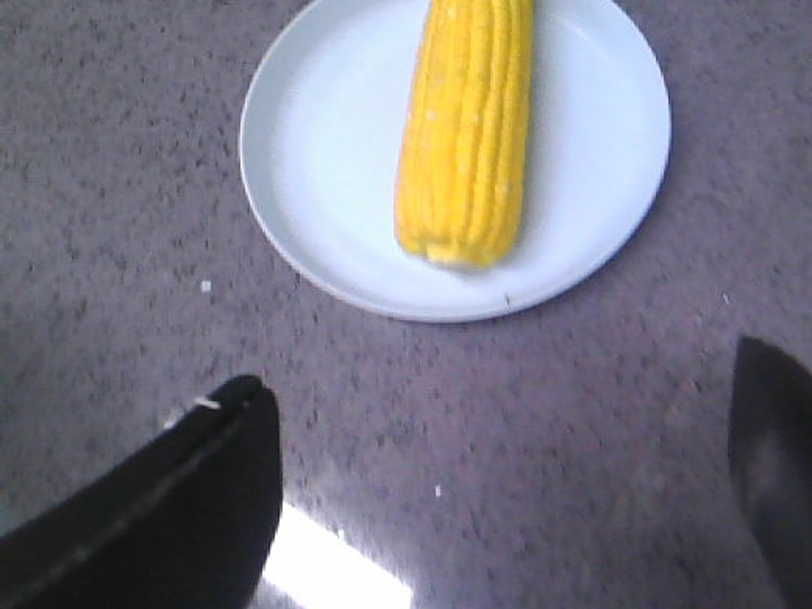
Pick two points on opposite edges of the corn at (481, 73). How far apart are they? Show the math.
Real span ~ 4.8 cm
Endpoints: (416, 67), (531, 79)
Span in the image = sqrt((531 - 416)**2 + (79 - 67)**2) = 116 px
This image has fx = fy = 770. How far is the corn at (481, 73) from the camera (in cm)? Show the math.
Depth = focal length * real span / span in the image = 770 * 4.8 / 116 = 31.9 cm
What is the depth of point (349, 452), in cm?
30.0
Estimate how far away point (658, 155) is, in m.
0.32
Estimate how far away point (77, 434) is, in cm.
30.7
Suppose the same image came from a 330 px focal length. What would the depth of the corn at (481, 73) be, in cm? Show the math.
Depth = focal length * real span / span in the image = 330 * 4.8 / 116 = 13.7 cm
